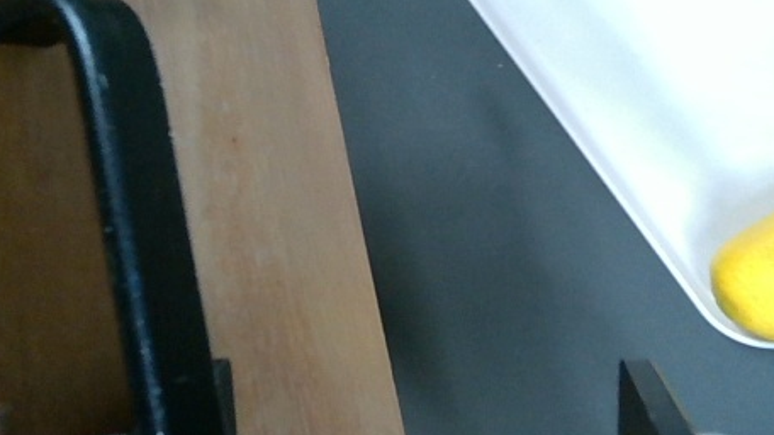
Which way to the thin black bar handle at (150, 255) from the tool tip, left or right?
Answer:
I'm going with left.
